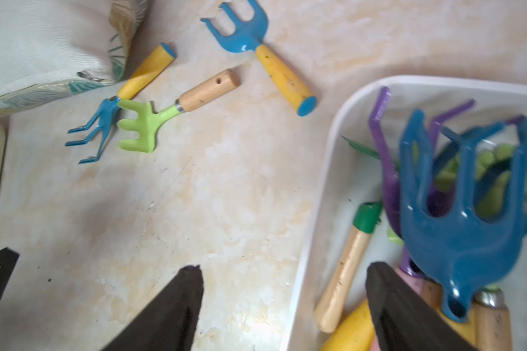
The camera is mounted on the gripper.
sideways move to the rake at (x=465, y=233) (centimetres)	right by 10.7
the shallow white storage box at (x=353, y=104) in-plane fingertip correction (centimetres)	right by 5.4; up by 3.7
forward fingertip travel left to the rake at (x=465, y=233) (centimetres)	4.1
